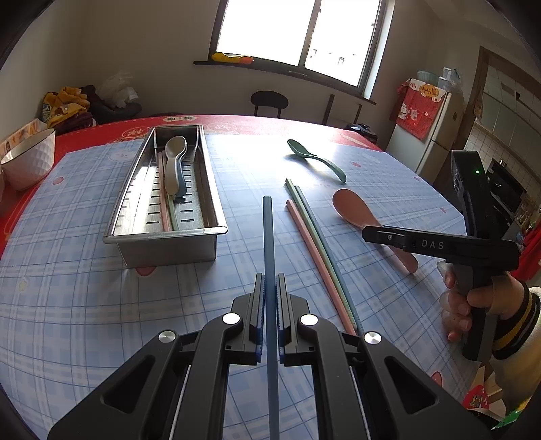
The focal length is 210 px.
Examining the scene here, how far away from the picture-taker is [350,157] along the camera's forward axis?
0.480 m

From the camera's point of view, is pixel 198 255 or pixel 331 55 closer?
pixel 198 255

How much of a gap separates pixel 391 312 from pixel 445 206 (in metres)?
0.477

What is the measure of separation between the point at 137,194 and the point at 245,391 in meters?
0.225

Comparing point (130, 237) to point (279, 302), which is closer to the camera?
point (279, 302)

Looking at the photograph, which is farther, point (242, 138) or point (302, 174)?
point (242, 138)

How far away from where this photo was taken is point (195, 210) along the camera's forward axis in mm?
219

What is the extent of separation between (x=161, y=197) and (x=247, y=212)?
0.340 ft

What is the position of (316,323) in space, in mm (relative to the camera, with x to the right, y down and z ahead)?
(19, 38, 74)

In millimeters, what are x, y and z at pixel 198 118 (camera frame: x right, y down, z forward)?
(-198, -300, 508)

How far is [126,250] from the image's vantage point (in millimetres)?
132

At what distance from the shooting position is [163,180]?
0.795ft

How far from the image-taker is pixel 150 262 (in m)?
0.151

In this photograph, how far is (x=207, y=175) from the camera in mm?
207

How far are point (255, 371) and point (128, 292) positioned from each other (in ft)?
0.367

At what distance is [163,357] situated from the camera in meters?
0.051

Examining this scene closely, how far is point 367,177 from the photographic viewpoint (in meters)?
0.402

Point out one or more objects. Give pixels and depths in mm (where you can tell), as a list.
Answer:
- worktop [84, 305]
- tray [209, 190]: 185 mm
- green spoon [314, 157]: 373 mm
- blue chopstick [267, 230]
